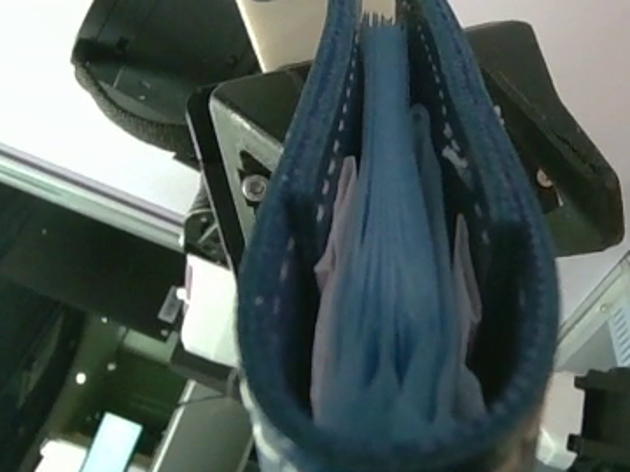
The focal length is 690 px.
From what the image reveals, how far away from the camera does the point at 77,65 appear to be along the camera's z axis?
258mm

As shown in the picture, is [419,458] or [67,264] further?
[67,264]

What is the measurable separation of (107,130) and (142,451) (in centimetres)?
330.9

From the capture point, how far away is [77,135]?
810mm

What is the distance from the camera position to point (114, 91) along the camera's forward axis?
0.870 ft

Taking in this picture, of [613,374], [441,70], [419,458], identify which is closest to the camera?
[419,458]

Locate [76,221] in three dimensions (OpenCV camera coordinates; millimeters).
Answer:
(-310, -21, 947)

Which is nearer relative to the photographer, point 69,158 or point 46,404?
point 69,158

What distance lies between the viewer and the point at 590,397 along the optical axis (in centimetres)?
50.7

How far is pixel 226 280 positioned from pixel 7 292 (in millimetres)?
4257

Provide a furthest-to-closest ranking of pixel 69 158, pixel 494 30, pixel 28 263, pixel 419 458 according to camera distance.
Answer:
pixel 28 263, pixel 69 158, pixel 494 30, pixel 419 458

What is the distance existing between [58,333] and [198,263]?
14.409 ft

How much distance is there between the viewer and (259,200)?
17.5 centimetres

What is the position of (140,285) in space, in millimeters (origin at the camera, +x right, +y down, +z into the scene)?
(-231, 66, 968)

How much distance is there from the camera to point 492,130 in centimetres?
6.4

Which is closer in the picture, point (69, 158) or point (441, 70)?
point (441, 70)

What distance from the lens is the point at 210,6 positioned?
0.825 feet

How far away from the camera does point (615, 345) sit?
751 mm

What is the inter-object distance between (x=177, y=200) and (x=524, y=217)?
81.5 centimetres

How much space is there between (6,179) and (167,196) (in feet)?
0.623

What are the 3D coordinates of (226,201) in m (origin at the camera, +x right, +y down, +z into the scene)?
(-0.024, -0.010, 0.200)

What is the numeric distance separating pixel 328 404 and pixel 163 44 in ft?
0.716

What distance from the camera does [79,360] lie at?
4.440m
